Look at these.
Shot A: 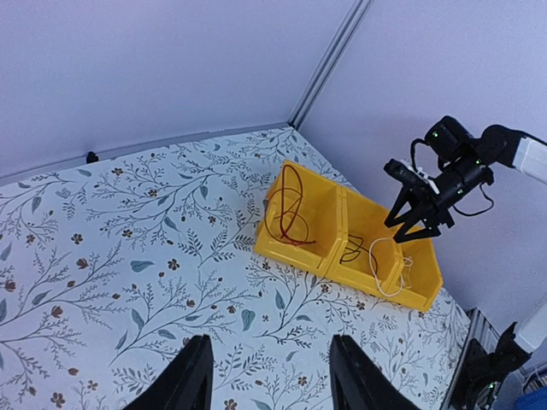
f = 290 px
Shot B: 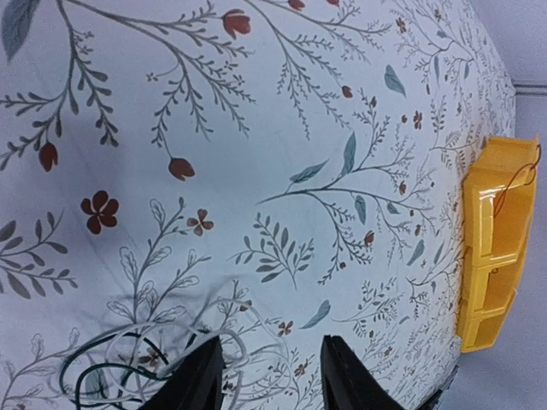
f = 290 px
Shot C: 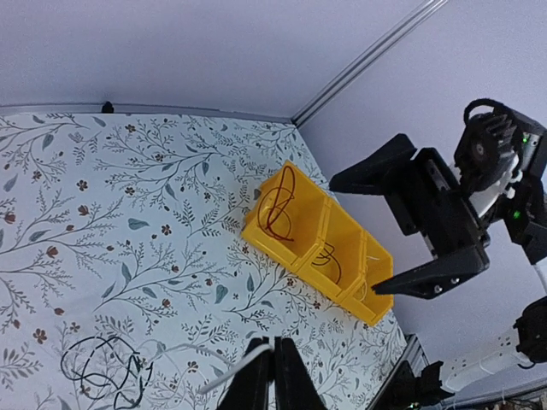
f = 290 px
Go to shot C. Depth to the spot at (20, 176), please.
around 29.3 cm
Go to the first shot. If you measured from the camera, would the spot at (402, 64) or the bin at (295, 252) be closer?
the bin at (295, 252)
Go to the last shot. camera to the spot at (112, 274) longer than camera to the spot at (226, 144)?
nope
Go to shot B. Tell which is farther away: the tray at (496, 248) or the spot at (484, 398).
the spot at (484, 398)
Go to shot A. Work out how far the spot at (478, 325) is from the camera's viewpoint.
around 55.3 cm
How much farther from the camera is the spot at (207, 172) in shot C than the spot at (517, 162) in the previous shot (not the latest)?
25.7 cm
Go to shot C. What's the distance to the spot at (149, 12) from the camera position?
around 33.8 cm
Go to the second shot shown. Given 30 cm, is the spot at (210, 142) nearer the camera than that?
yep
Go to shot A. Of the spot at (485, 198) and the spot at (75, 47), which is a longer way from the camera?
the spot at (485, 198)
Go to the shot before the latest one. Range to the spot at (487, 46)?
around 32.8 cm
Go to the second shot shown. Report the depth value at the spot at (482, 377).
around 52.0 cm
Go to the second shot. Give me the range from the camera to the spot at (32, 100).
around 8.1 cm
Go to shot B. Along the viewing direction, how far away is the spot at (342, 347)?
around 8.2 cm
